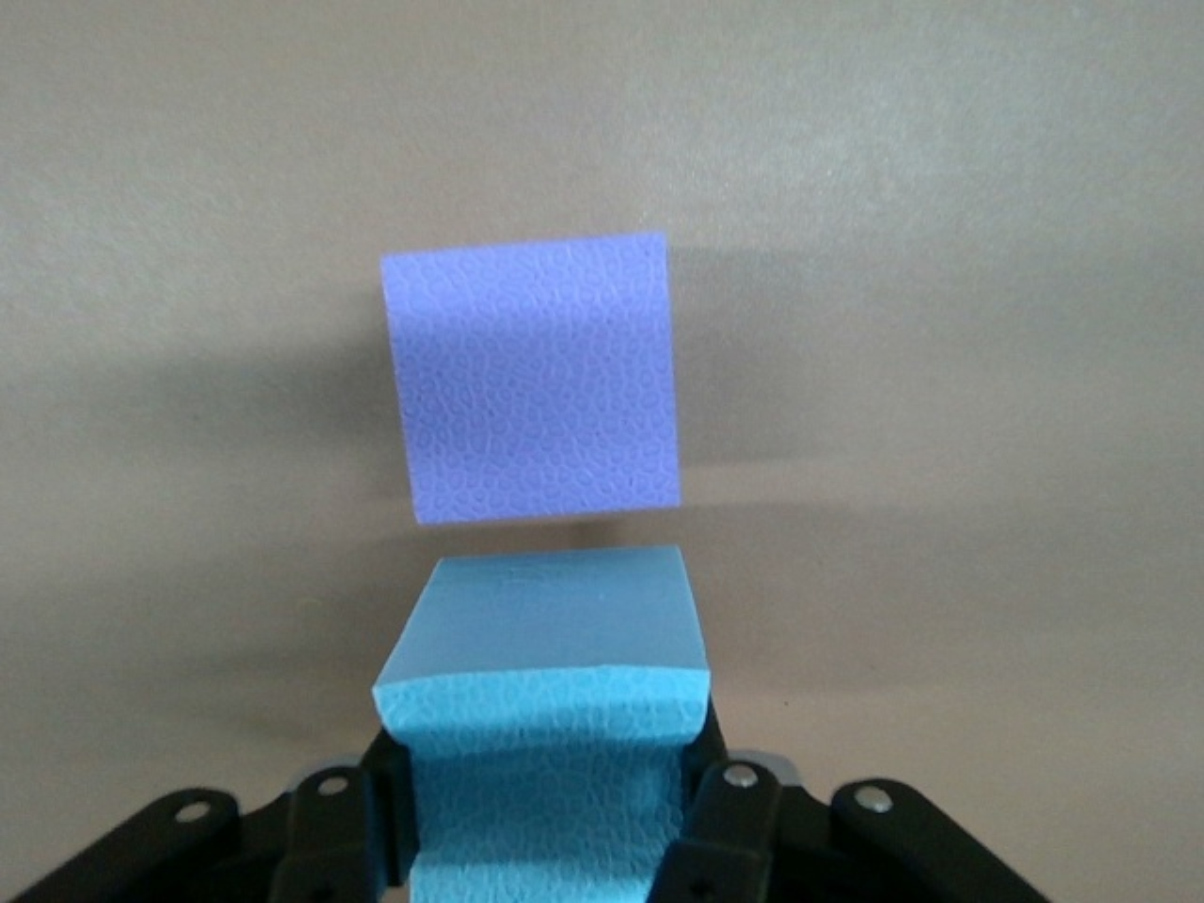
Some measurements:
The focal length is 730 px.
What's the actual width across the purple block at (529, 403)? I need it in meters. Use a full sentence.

From the image, the width of the purple block at (529, 403) is estimated at 0.058 m.

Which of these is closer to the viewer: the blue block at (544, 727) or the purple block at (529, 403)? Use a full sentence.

For the blue block at (544, 727) versus the purple block at (529, 403), closer to the camera is the blue block.

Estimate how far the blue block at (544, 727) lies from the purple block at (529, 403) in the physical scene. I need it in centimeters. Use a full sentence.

Taking depth into account, the purple block at (529, 403) and the blue block at (544, 727) are 6.5 cm apart.

